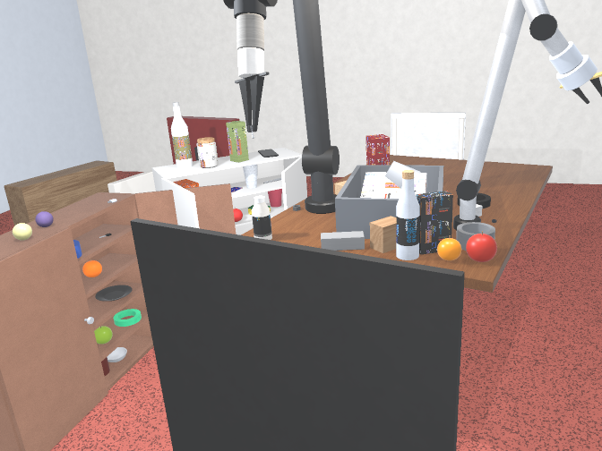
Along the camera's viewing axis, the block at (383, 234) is five feet out.
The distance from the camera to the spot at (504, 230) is five feet.
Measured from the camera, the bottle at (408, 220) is four feet away.
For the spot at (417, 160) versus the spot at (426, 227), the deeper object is the spot at (417, 160).
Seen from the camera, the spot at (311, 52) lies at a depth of five feet.
